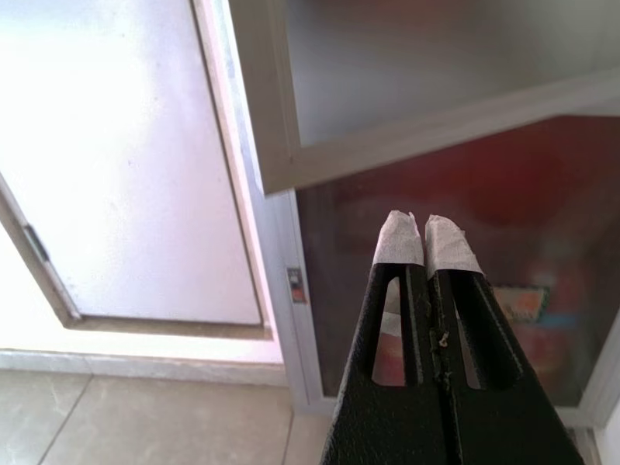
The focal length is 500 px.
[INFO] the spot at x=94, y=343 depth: 1.395 meters
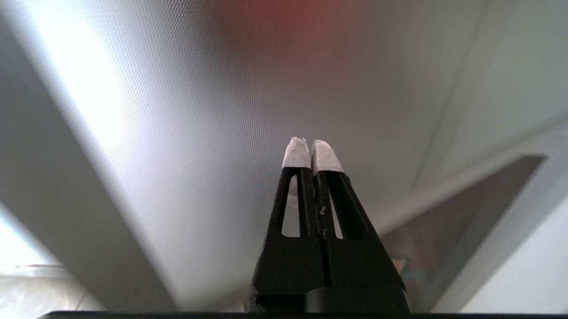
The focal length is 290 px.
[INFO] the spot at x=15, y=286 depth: 1.167 meters
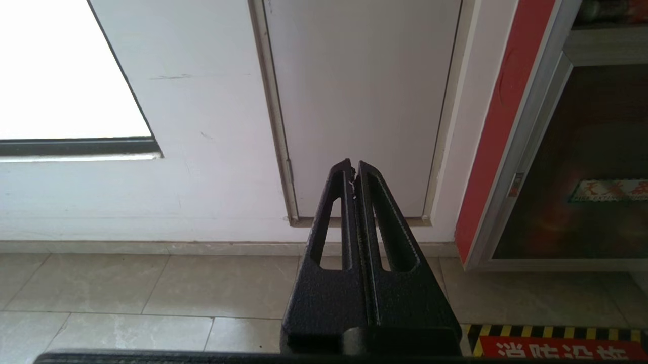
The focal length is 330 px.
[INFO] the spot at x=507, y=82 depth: 0.825 meters
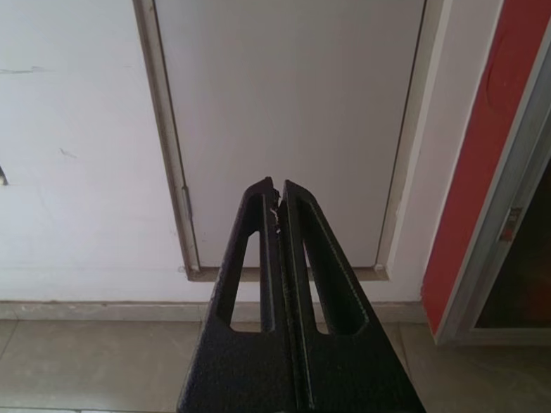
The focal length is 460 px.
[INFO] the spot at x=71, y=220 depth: 1.122 meters
